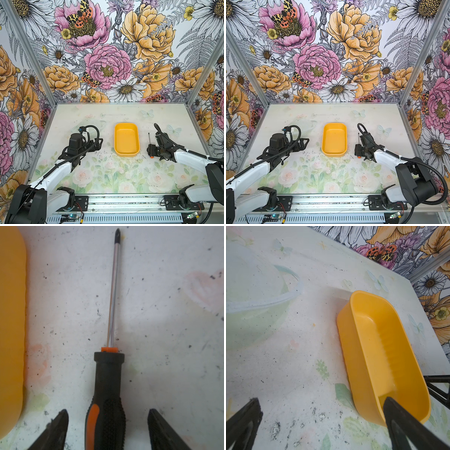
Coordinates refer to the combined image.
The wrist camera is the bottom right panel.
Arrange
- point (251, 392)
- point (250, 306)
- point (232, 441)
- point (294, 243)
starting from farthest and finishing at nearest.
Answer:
point (294, 243) → point (250, 306) → point (251, 392) → point (232, 441)

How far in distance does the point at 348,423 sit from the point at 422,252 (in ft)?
2.480

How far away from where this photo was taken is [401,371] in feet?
1.058

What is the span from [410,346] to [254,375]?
320mm

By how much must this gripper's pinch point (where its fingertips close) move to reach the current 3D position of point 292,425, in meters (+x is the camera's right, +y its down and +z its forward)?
(-0.052, 0.063, 0.072)

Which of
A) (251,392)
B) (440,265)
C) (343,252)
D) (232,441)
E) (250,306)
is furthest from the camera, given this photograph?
(440,265)

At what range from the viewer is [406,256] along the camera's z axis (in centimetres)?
61.7

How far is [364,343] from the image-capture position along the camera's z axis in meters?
0.319

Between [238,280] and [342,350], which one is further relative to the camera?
[342,350]

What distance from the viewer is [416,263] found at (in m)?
0.682

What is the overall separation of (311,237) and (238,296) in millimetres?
275

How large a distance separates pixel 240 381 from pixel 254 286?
14.6 centimetres

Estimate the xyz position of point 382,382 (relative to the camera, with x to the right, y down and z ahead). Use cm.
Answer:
(10.3, 9.9, 31.3)

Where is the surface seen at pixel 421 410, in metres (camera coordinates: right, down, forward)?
(0.162, 0.132, 0.268)

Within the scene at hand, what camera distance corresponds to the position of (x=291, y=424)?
167 mm

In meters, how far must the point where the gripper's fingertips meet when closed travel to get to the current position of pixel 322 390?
0.120

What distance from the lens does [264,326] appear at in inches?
7.38

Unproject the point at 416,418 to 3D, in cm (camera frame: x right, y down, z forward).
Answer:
(14.4, 14.0, 25.4)

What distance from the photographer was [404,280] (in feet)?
2.232

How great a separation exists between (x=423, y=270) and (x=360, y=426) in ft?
2.743

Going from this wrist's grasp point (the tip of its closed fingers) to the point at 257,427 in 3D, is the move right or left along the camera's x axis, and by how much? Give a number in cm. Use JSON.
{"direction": "left", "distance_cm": 4.7}

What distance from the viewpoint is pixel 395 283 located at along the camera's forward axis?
1.923 feet

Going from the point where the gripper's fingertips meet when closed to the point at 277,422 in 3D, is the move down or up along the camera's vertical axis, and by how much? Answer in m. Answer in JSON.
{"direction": "down", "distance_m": 0.055}

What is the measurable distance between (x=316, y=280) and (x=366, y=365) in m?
0.213

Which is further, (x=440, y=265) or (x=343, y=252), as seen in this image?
(x=440, y=265)

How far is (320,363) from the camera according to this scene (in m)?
0.224

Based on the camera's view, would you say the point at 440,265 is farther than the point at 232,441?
Yes
